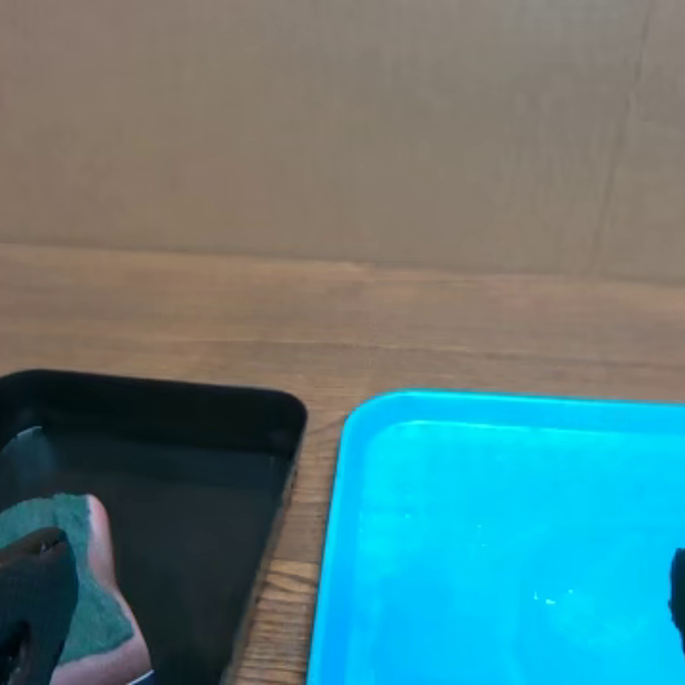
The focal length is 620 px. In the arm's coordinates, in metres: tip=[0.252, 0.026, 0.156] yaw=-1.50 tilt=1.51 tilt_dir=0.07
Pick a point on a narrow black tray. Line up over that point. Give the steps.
Narrow black tray: pixel (147, 419)
Spot straight below the gripper: below the picture
Error right in the picture ~ -0.129 m
Error up in the picture ~ 0.229 m
Picture right, in the arm's axes = (cos(yaw), sin(yaw)) = (cos(-1.50), sin(-1.50)) = (0.071, -0.997)
Picture up, in the arm's axes = (-sin(yaw), cos(yaw)) = (0.997, 0.071)
Move = error right * picture right + error up * picture up = -0.129 * (0.071, -0.997) + 0.229 * (0.997, 0.071) = (0.219, 0.145) m
Target = tip + move = (0.252, 0.026) + (0.219, 0.145) = (0.471, 0.171) m
Length of the move = sqrt(0.219**2 + 0.145**2) = 0.263 m
Lined up already (within 0.02 m)? 0.263 >= 0.02, so no
